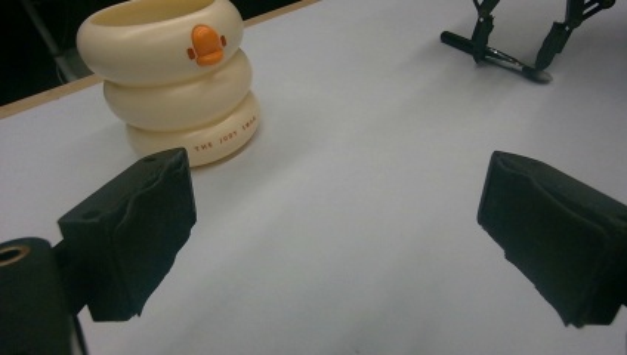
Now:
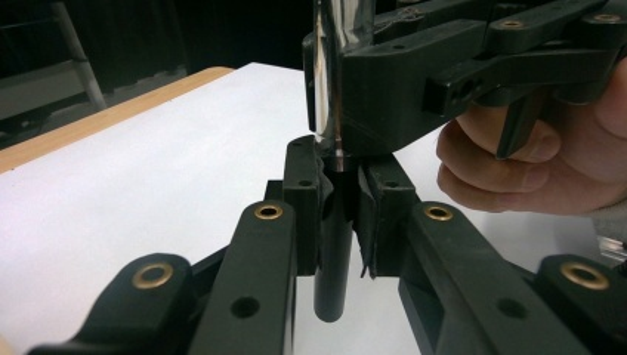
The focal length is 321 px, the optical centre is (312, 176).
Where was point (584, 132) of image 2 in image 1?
out of view
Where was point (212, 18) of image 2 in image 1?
out of view
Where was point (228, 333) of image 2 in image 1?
on the gripper
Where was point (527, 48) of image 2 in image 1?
moved
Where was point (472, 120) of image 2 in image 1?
out of view
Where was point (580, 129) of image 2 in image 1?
out of view
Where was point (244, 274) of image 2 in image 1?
on the gripper
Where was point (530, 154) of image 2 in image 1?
out of view
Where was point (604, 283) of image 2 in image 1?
on the gripper
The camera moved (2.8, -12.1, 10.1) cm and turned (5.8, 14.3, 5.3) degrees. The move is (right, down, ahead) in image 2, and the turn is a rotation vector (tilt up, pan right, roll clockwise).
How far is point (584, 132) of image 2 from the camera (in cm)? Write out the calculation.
Same point in image 1: out of view, so can't triangulate
Estimated depth ≈ 13.4 cm
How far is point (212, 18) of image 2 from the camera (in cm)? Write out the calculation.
Same point in image 1: out of view, so can't triangulate
Estimated depth ≈ 119.1 cm
